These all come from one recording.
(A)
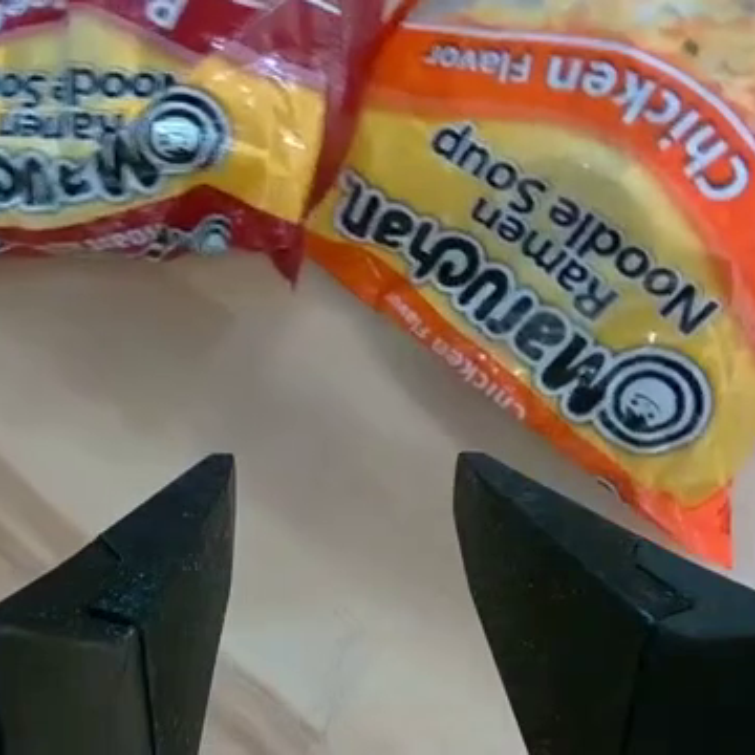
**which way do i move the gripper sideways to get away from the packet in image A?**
right

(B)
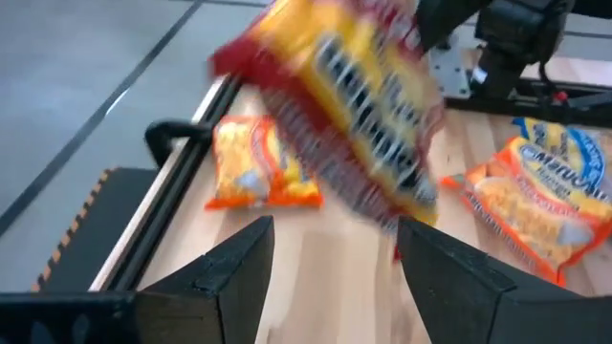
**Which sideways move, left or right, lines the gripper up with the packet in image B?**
right

